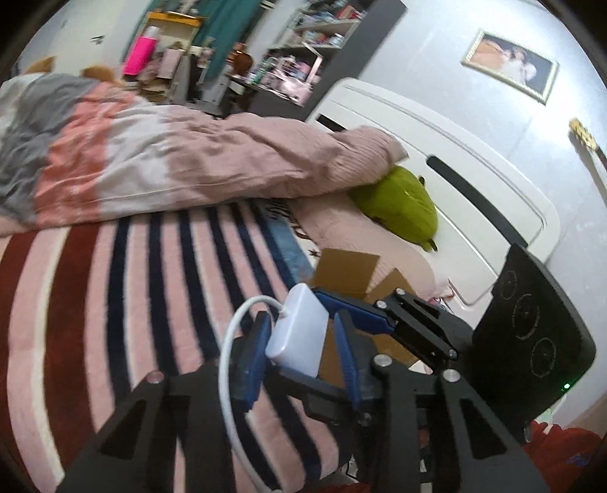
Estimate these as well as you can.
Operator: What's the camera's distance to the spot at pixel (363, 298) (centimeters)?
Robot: 39.5 cm
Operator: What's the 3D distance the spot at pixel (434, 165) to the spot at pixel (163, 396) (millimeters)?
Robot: 1005 mm
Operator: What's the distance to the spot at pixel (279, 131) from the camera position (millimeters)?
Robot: 537 mm
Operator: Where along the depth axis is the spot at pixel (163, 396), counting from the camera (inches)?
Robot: 2.3 in
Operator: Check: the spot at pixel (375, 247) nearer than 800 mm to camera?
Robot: Yes
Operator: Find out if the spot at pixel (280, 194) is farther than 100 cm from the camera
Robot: No
